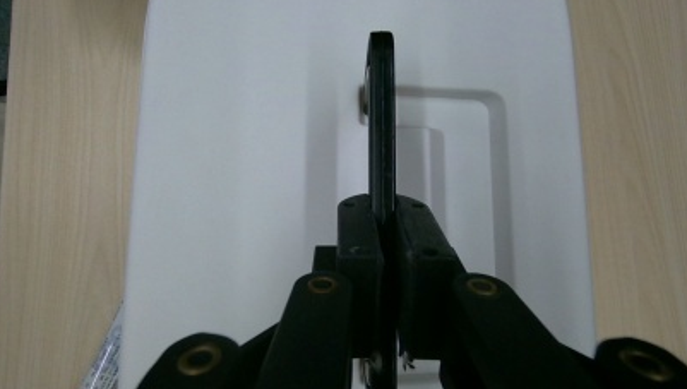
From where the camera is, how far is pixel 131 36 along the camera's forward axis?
0.291 m

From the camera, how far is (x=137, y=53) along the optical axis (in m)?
0.290

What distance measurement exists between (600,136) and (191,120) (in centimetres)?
32.3

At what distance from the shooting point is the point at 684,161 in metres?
0.315

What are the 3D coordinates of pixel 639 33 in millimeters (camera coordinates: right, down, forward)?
(261, -142, 327)

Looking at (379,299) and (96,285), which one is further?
(96,285)

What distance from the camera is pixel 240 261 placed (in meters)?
0.141

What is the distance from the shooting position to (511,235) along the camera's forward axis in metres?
0.156

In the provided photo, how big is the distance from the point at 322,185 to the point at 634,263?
298 mm

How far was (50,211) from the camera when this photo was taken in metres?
0.268

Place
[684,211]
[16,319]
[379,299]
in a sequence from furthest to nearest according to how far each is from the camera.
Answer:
1. [684,211]
2. [16,319]
3. [379,299]

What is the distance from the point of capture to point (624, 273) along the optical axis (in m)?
0.300

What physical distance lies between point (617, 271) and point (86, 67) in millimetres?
449

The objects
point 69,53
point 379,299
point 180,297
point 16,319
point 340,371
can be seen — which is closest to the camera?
point 340,371

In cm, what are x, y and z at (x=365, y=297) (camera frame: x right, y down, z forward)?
(0.5, 2.1, 7.6)

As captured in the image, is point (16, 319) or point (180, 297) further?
point (16, 319)

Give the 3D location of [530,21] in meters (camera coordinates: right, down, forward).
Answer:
(0.081, -0.075, 0.161)

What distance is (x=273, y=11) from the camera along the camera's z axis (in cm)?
15.0

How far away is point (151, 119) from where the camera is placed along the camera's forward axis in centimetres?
14.1

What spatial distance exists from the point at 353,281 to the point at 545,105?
0.430ft

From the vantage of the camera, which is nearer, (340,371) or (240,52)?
(340,371)

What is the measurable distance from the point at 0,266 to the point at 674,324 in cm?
51.4

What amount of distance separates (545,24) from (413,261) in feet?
0.470
